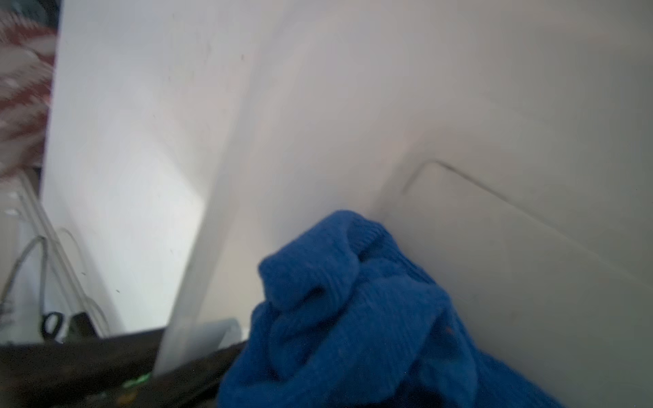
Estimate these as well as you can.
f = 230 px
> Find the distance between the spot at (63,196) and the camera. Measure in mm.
around 233 mm
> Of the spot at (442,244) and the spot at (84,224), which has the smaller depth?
the spot at (442,244)
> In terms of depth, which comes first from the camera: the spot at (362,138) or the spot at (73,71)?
the spot at (362,138)
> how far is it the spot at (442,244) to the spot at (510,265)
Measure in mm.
around 18 mm
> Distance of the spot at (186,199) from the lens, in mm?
around 142 mm
